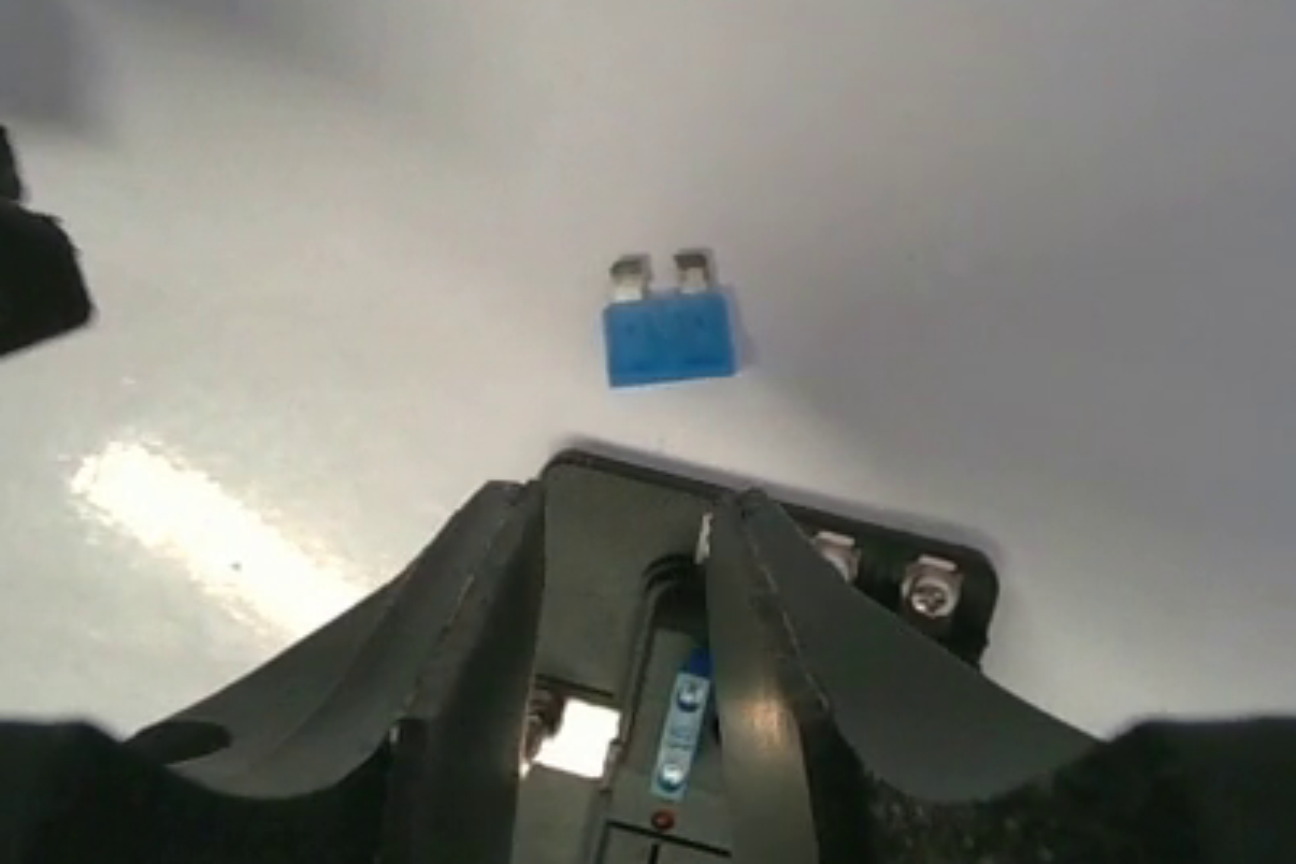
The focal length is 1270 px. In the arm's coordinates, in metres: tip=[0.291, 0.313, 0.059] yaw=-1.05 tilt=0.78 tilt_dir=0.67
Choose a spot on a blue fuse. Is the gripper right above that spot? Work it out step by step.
Blue fuse: pixel (662, 336)
Going straight down, the gripper lands at: (656, 442)
Offset right in the image ≈ 0.001 m
Offset up in the image ≈ 0.017 m
Image right, in the arm's axes = (cos(yaw), sin(yaw)) = (cos(-1.05), sin(-1.05)) = (0.498, -0.867)
Image up, in the arm's axes = (-sin(yaw), cos(yaw)) = (0.867, 0.498)
Move = offset right · image right + offset up · image up = 0.001 · (0.498, -0.867) + 0.017 · (0.867, 0.498) = (0.015, 0.008) m
Target = tip + move = (0.291, 0.313) + (0.015, 0.008) = (0.306, 0.321) m
Distance to move = √(0.015² + 0.008²) = 0.017 m
Lined up (within 0.02 m)? 0.017 < 0.02, so yes
